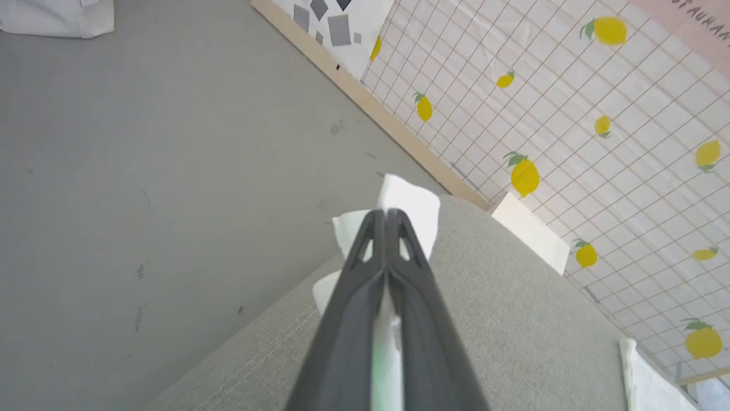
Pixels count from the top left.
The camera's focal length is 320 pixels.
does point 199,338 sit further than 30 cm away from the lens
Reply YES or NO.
YES
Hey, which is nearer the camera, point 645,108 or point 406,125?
That would be point 645,108.
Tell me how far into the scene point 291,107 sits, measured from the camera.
It's roughly 98.8 cm from the lens.
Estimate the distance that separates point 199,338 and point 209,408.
They're about 37.5 cm apart.
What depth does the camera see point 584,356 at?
Roughly 33.5 cm from the viewpoint.
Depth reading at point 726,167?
Around 59.6 cm.
